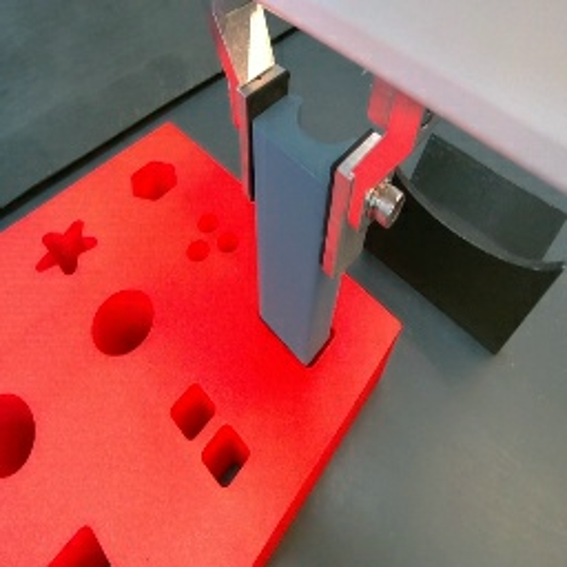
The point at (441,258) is 3 centimetres above the work surface.
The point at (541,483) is 0 centimetres above the work surface.
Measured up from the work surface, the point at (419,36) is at 19 centimetres.
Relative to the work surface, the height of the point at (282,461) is 5 centimetres.
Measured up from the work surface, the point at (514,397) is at 0 centimetres.
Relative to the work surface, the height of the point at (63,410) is 5 centimetres.
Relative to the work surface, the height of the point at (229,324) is 5 centimetres.
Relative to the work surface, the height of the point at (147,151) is 5 centimetres.
